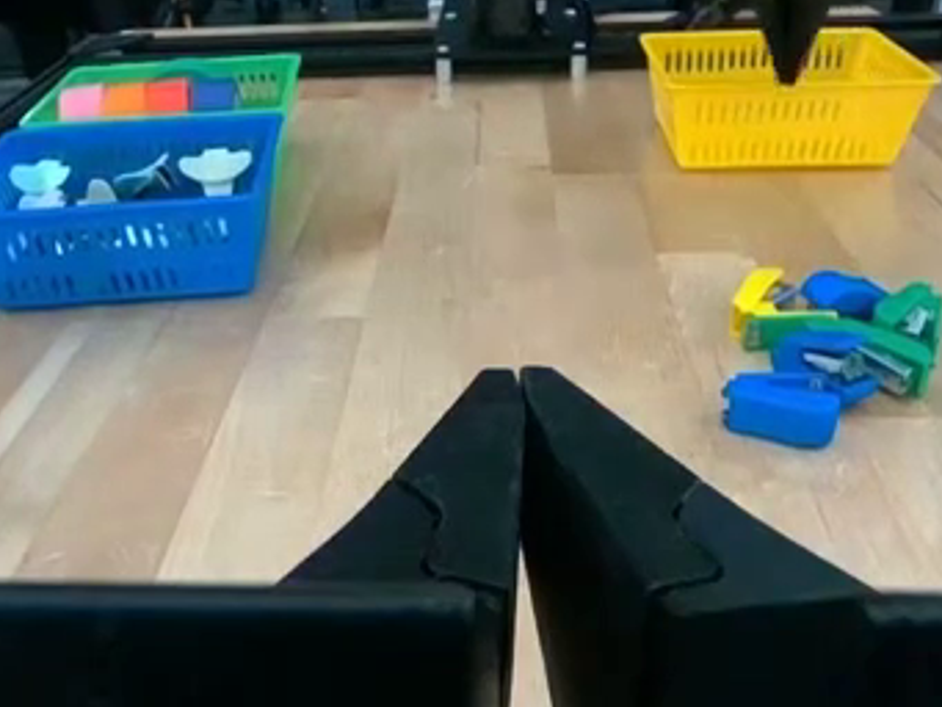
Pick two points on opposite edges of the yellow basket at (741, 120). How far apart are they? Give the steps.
Actual span ≈ 14.6 cm
Opposite edges: (657, 102), (928, 96)
Apparent span = sqrt((928 - 657)^2 + (102 - 96)^2) = 271 px
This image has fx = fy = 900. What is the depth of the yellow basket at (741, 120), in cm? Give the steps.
Depth = focal length * actual span / apparent span = 900 * 14.6 / 271 = 48.5 cm
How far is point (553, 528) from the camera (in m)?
0.08
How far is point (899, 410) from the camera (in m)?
0.33
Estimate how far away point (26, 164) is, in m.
0.48
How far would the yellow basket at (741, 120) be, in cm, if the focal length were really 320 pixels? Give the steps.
Depth = focal length * actual span / apparent span = 320 * 14.6 / 271 = 17.2 cm
